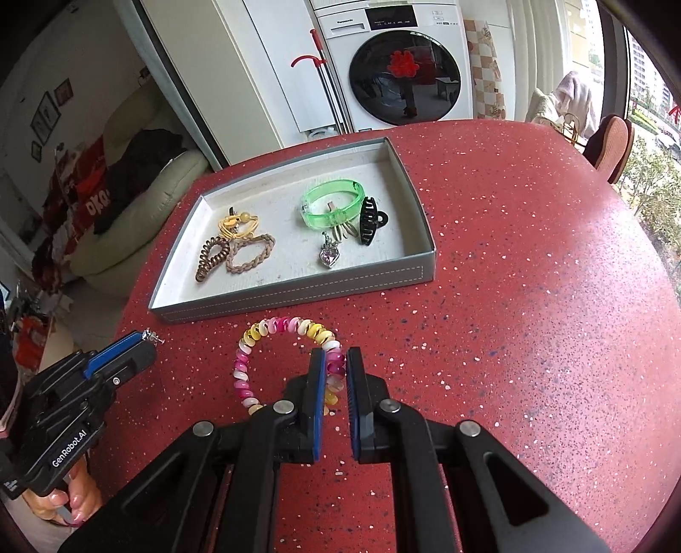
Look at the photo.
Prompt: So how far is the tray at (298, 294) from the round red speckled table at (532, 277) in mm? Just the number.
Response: 202

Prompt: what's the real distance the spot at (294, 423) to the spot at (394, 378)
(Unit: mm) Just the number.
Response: 112

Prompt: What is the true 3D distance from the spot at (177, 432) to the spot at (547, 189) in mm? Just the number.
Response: 477

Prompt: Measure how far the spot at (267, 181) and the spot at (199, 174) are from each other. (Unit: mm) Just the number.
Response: 833

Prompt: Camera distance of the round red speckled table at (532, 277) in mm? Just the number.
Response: 175

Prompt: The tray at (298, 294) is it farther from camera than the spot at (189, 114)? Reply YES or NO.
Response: NO.

